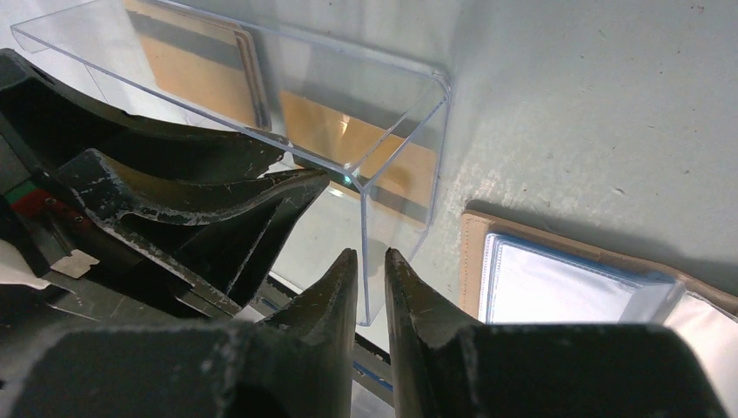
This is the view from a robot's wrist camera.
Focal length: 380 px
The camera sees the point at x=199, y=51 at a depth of 20.1 cm.
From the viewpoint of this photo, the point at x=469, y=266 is 19.7 cm away.
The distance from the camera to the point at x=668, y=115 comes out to 10.6 cm.
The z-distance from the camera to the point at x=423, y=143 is 16.1 cm.
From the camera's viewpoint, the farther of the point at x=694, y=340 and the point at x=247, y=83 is the point at x=247, y=83.
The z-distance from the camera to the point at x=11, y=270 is 8.6 cm.
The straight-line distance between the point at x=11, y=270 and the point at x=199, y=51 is 15.2 cm.
